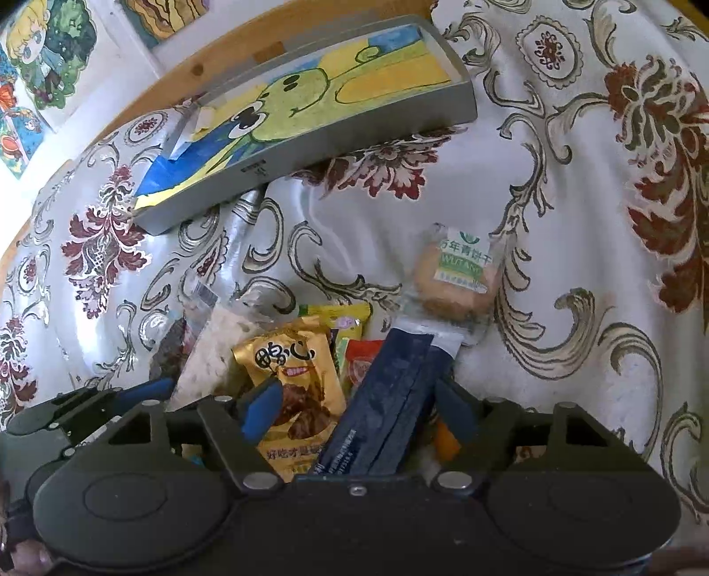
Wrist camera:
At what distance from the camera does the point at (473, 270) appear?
It's 171 mm away.
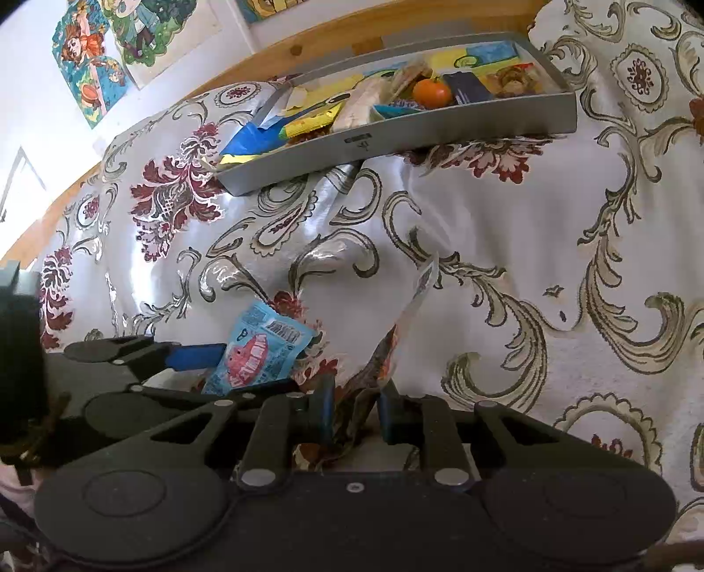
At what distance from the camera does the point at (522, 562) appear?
It's 32 mm away.
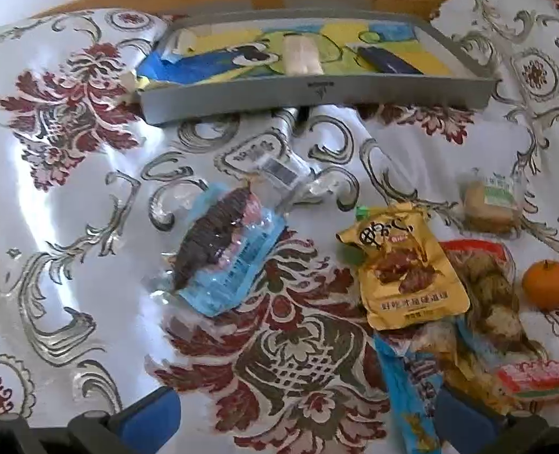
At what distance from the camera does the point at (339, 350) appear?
It's 212 mm away.
